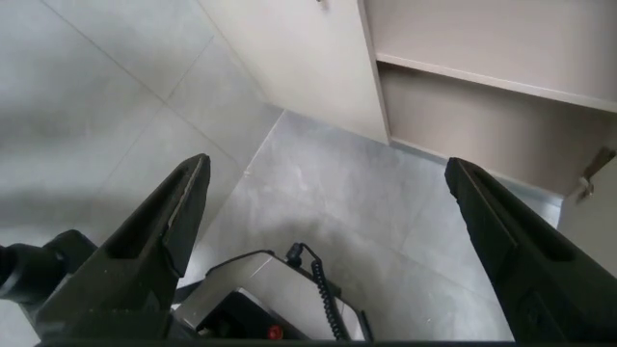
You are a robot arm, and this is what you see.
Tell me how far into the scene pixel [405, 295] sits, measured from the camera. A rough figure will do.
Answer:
78cm
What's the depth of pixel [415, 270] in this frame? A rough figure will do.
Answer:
79cm
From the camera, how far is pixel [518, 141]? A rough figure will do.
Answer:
69cm
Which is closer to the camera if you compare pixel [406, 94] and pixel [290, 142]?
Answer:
pixel [406, 94]
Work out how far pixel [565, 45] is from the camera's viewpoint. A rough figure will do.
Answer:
45cm
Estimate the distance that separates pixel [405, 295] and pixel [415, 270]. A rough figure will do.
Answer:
7cm
